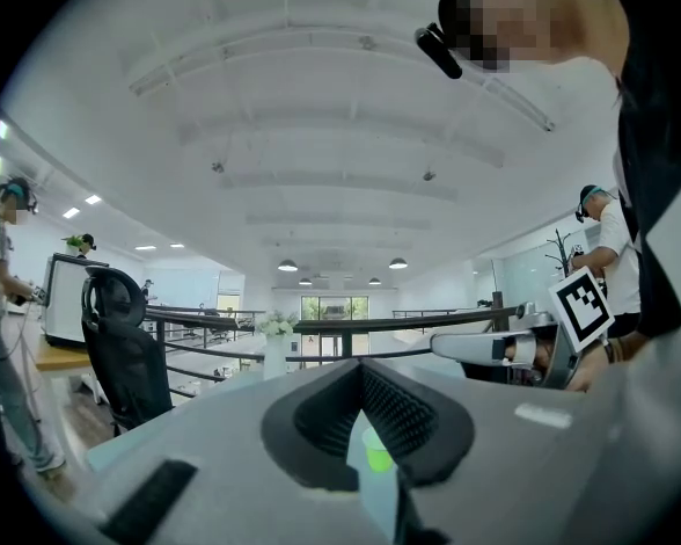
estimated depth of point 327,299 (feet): 21
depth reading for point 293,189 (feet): 12
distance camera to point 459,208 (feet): 13
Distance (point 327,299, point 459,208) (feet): 17
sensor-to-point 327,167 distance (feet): 10
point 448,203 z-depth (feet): 12
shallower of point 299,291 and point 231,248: point 231,248
